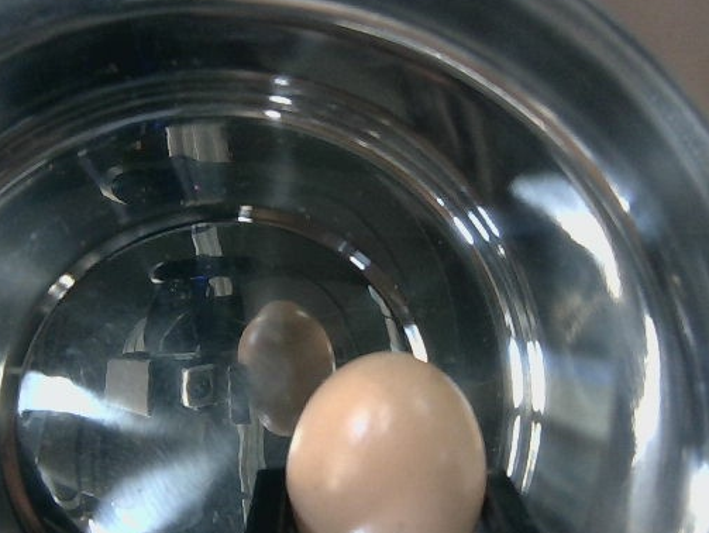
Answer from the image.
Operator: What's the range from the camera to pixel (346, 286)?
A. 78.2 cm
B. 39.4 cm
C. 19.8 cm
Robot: C.
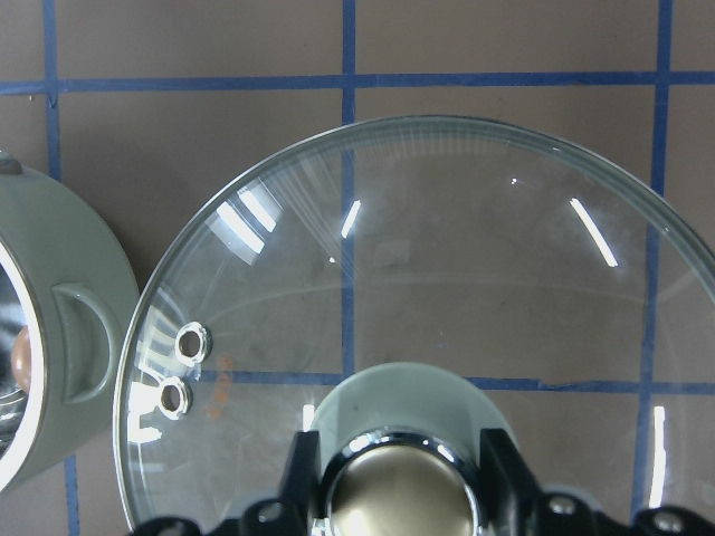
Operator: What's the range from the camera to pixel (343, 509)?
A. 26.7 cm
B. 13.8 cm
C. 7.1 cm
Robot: B.
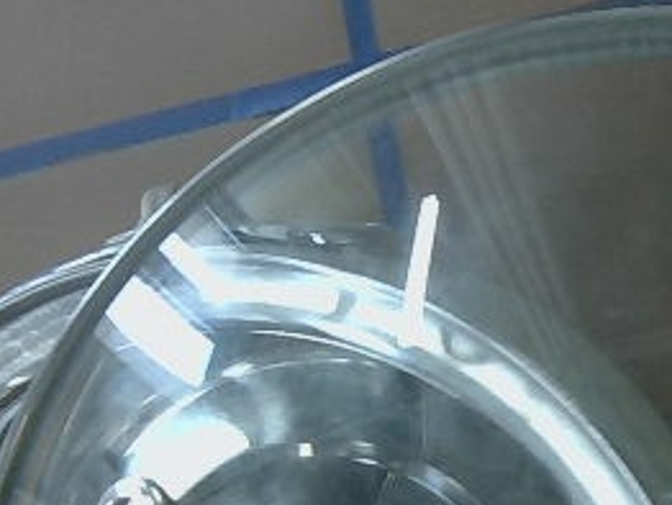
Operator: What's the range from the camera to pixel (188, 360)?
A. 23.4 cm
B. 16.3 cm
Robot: A.
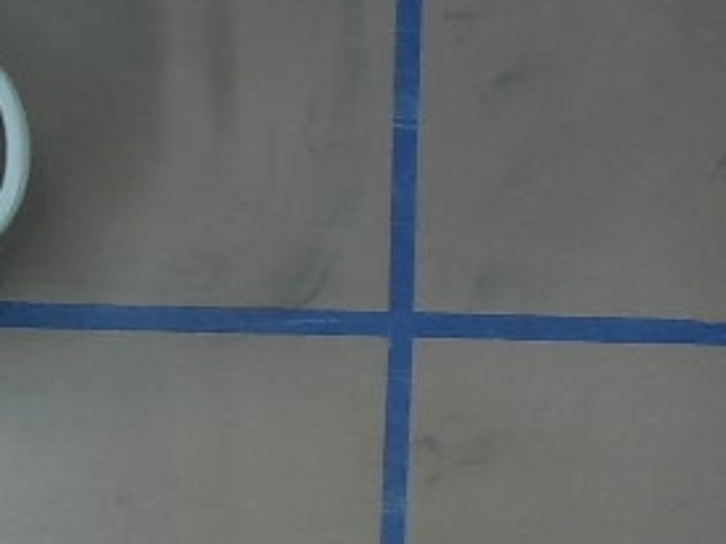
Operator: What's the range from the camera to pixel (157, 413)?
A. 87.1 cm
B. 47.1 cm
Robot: B.
